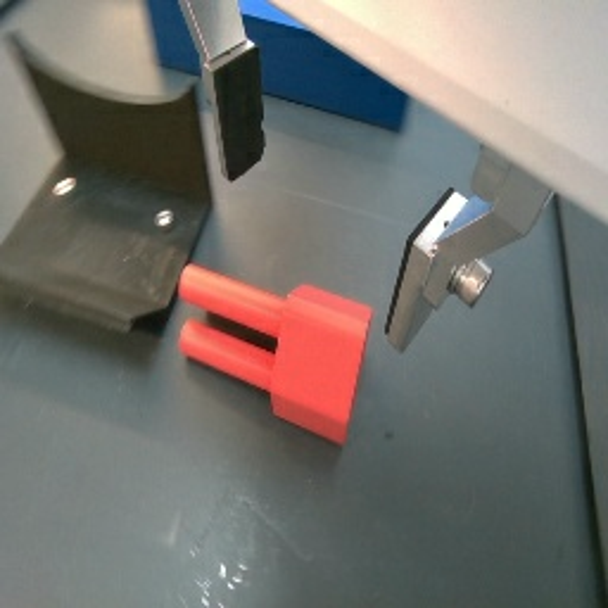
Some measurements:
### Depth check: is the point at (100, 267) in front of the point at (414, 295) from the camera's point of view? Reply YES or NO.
NO.

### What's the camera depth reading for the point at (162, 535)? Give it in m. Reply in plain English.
Roughly 0.181 m from the viewpoint.

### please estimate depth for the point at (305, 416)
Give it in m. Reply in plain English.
Around 0.188 m.

